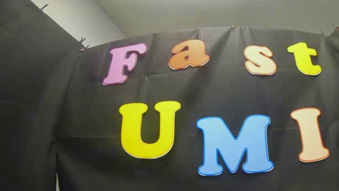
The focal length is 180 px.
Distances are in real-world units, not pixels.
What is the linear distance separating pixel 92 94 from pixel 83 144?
0.345 metres

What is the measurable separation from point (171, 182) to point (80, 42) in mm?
1357

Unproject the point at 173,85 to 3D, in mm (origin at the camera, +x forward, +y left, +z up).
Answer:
(957, -19, 62)

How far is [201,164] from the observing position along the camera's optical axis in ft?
2.407

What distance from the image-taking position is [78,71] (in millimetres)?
1179

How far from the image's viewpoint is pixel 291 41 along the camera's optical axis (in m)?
0.907

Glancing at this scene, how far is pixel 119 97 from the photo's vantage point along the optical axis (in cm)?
101.2

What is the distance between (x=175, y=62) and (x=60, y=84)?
0.762m

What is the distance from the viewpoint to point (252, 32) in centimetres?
101.2

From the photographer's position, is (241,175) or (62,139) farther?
(62,139)

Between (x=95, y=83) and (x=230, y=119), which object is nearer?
(x=230, y=119)

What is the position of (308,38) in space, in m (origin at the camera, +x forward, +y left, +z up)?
(0.887, -0.849, 0.498)

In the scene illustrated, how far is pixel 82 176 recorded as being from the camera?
0.851m

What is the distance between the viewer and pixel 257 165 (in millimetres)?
658

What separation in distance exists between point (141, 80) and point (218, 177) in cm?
71.2

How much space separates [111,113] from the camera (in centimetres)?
97.5

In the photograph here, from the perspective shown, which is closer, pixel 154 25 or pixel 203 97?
pixel 203 97

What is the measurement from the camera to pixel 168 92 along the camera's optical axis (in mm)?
945

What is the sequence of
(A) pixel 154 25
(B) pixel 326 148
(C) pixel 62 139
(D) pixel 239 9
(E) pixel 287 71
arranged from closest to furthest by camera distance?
(B) pixel 326 148 < (E) pixel 287 71 < (C) pixel 62 139 < (D) pixel 239 9 < (A) pixel 154 25

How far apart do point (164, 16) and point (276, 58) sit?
5.949 feet

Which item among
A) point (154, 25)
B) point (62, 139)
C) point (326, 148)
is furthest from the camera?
point (154, 25)

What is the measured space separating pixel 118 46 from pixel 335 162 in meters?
1.515

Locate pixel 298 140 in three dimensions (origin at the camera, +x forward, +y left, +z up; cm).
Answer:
(64.3, -58.0, -21.0)
